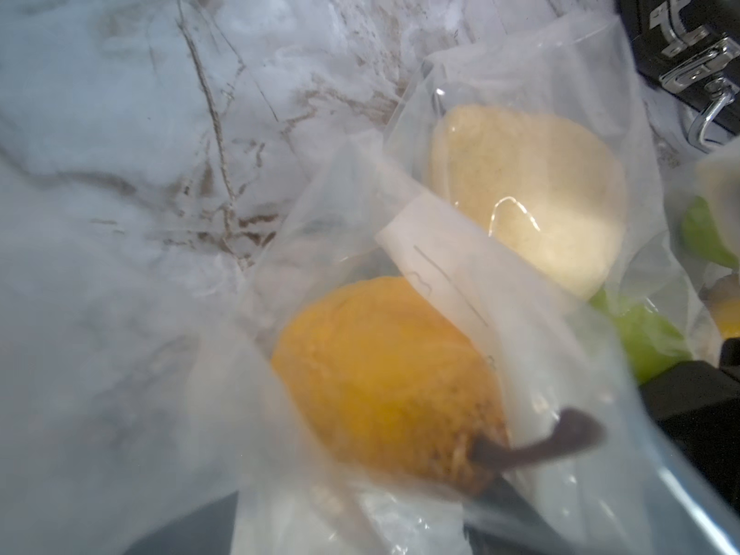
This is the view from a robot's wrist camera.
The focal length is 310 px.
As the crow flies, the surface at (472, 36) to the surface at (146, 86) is 18.5 centimetres.
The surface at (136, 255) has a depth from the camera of 10.6 centimetres.
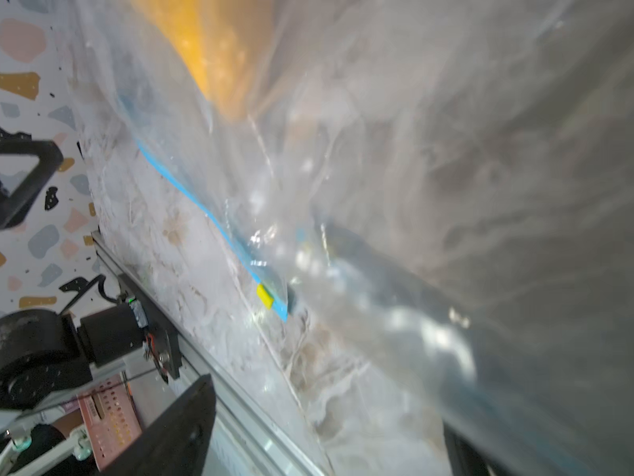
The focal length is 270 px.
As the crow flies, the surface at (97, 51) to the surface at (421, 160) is 36.6 centimetres.
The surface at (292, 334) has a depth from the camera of 15.6 centimetres.
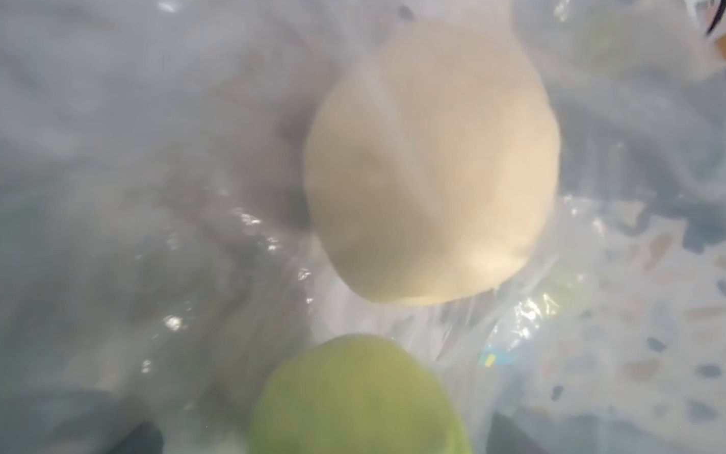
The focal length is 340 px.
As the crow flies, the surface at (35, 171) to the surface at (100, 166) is 1.2 centimetres.
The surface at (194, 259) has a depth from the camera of 9.4 centimetres.
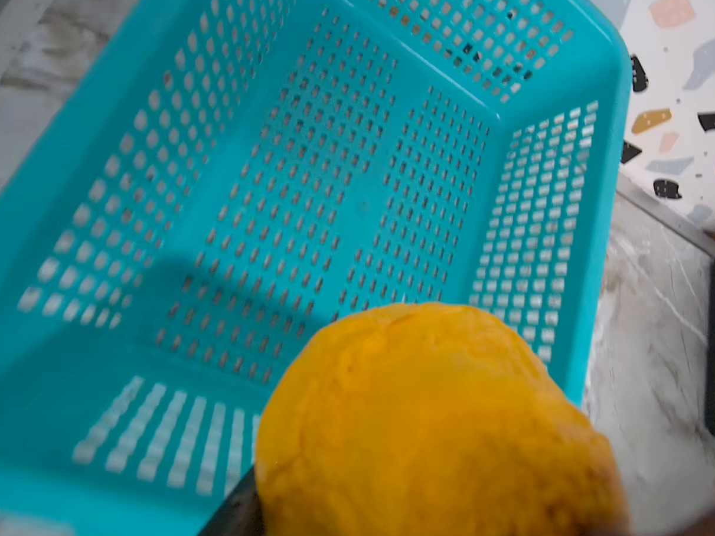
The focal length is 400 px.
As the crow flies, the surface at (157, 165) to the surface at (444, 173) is 20.4 centimetres.
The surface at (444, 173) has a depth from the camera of 31.9 centimetres.
